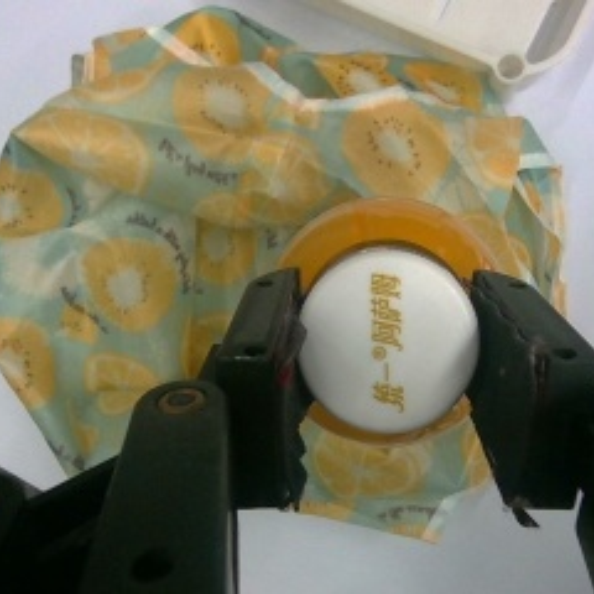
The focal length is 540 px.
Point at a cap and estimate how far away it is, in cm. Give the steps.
Position in the image: (389, 352)
Endpoints: (388, 248), (388, 431)
Size in pixels = 431 - 248 = 183 px
Actual size: about 3.2 cm
Distance = focal length * actual size / size in pixels = 540 * 3.2 / 183 = 9.4 cm
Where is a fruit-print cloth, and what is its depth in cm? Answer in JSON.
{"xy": [221, 129], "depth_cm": 23.8}
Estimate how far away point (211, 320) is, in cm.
30.8
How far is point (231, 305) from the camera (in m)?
0.305
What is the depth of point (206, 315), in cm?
30.7
